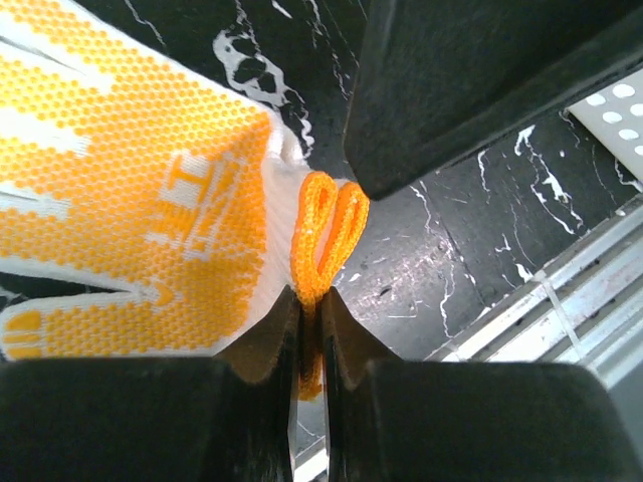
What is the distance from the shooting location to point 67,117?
164mm

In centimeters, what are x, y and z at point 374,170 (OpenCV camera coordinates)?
(1.0, -1.3, 6.8)

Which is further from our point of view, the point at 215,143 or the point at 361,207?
the point at 215,143

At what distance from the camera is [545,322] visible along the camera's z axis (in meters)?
0.243

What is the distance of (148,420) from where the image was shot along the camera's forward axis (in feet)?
0.101

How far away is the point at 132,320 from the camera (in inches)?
6.78

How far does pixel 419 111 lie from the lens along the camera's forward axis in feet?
0.198

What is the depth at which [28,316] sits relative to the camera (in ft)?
0.538

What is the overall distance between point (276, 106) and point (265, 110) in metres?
0.017

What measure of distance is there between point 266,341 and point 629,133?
248 mm

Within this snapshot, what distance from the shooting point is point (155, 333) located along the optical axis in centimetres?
17.4

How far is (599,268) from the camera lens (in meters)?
0.251

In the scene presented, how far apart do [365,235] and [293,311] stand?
0.106 m

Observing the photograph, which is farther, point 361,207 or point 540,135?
point 540,135

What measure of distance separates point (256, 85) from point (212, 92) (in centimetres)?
2.6

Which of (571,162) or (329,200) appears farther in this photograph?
(571,162)

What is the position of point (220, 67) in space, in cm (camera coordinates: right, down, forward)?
(-4.5, -8.6, 19.0)

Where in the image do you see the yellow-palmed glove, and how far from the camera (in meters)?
[131,201], 0.172 meters
